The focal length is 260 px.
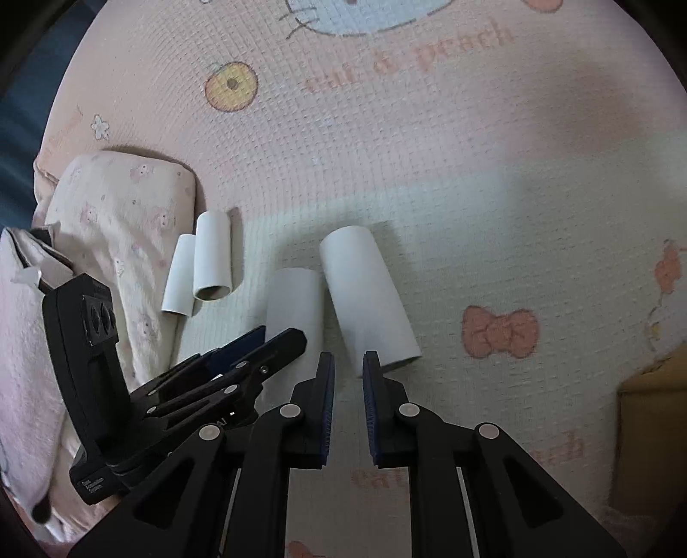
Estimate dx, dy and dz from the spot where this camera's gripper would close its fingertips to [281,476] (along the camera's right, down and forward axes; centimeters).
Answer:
(-1.7, 1.1, -7.6)

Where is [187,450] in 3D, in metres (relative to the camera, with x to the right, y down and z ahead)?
(-0.045, 0.047, 0.056)

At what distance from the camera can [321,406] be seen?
0.274 feet

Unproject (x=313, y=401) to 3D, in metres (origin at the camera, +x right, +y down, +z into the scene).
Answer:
(-0.011, 0.039, 0.086)

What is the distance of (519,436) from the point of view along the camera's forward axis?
0.429 feet

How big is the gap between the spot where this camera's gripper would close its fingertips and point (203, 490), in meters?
0.09

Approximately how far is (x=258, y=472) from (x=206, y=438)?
0.02 m

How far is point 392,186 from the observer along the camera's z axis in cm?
23.8

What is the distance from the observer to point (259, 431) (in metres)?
0.07

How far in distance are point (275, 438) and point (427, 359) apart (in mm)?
144

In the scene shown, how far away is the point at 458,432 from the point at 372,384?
39 millimetres

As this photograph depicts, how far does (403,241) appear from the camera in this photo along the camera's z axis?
8.67 inches

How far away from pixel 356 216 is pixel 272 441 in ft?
0.72

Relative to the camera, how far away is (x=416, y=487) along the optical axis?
0.05m

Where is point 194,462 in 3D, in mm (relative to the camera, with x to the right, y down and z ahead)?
(-42, 49, 53)

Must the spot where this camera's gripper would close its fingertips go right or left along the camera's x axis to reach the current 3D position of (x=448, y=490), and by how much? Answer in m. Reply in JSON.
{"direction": "right", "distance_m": 0.024}

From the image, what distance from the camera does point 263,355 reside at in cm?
14.8

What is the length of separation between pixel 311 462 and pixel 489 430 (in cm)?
5.4

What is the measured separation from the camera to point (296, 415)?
0.245 feet

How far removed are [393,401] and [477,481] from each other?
42 millimetres

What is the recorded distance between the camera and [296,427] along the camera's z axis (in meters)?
0.07
